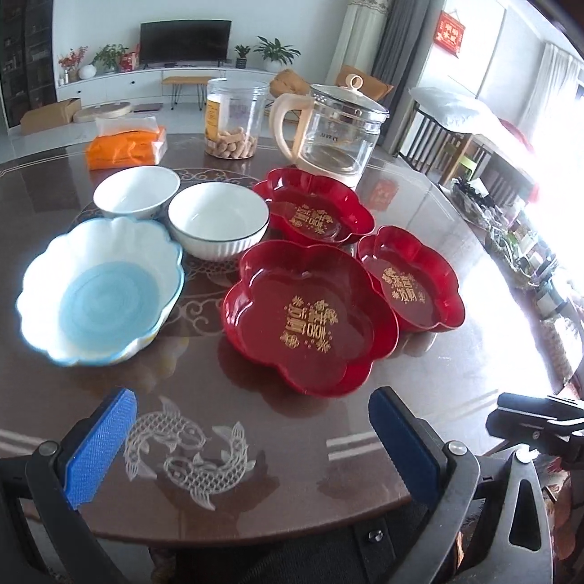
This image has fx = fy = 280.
Carrying the smaller white bowl located at x=215, y=219 to the red flower-shaped plate located at x=305, y=313 means a horizontal move to the right in the frame.
The answer for where the red flower-shaped plate located at x=305, y=313 is vertically in the image relative to the smaller white bowl located at x=215, y=219 is down.
